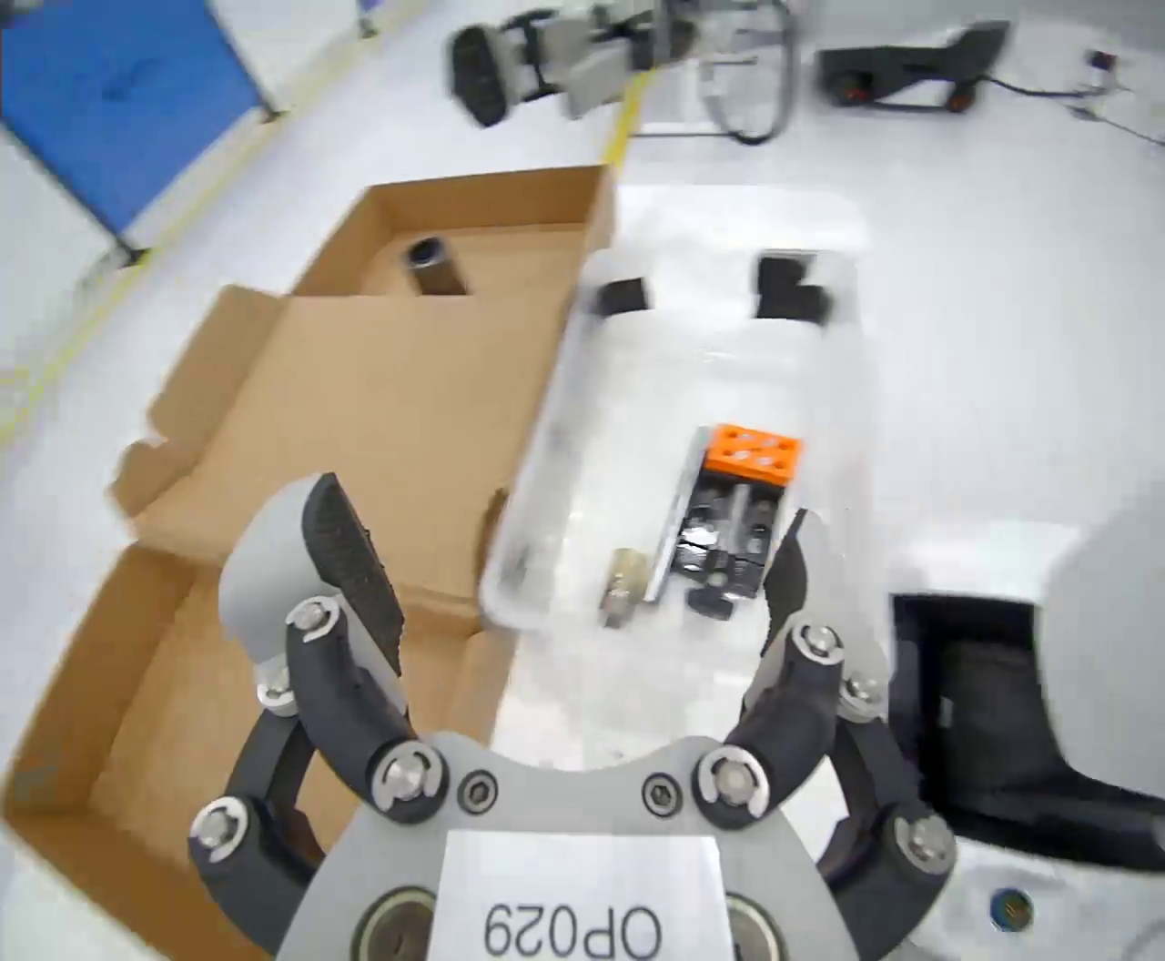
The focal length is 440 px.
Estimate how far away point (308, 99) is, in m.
2.830
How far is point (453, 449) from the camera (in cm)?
33.4
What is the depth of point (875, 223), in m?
1.405
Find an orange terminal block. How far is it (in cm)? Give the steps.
Location: (742, 451)
Opposite edges: (708, 444), (795, 464)
Size in pixels = √((795 - 708)² + (464 - 444)²) = 89 px
Physical size ≈ 5.8 cm
Depth = focal length × physical size / size in pixels = 440 × 5.8 / 89 = 28.7 cm
